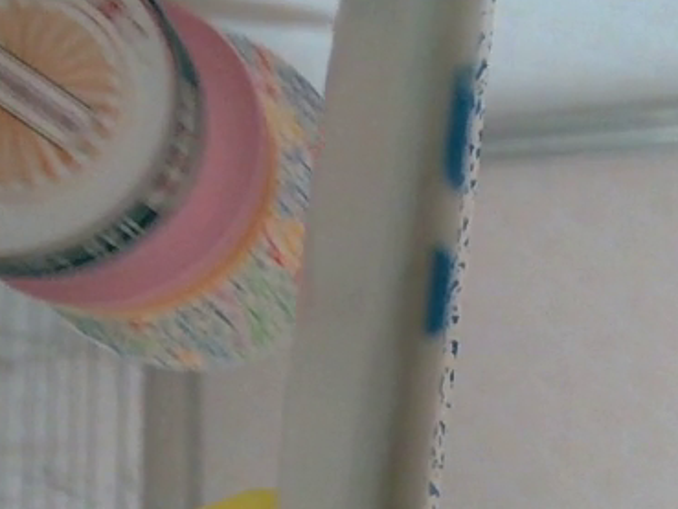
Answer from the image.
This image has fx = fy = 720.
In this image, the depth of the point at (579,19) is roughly 0.571 metres.
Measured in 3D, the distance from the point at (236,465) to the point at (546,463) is 0.313 metres.
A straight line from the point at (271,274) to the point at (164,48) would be 0.198 metres long.
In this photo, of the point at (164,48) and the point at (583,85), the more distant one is the point at (583,85).
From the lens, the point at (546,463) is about 0.694 metres away.
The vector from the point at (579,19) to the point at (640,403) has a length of 0.359 metres.
